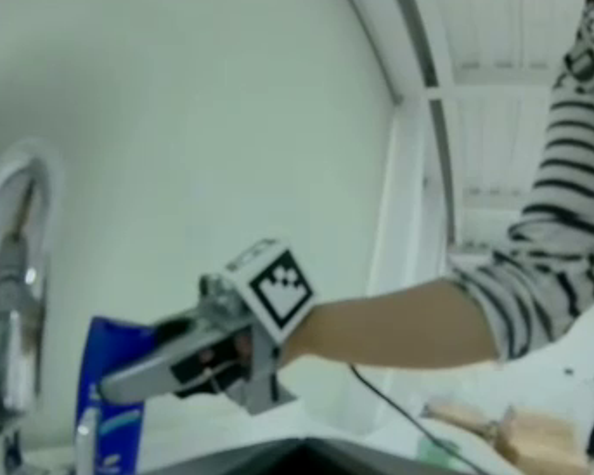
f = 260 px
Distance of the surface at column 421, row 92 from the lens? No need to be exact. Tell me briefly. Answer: Around 5 feet.
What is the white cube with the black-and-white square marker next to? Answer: The person's wrist
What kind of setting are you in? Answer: You are indoors in a room with a plain pale wall, next to what looks like a sink faucet.
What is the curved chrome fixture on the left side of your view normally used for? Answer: It looks like a faucet, which is used to dispense water.
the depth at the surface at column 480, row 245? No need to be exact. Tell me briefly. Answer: 12 feet from the camera.
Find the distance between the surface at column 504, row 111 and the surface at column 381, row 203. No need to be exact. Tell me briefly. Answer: Around 5 feet.
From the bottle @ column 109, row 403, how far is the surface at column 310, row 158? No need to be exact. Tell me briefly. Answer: Around 3 feet.
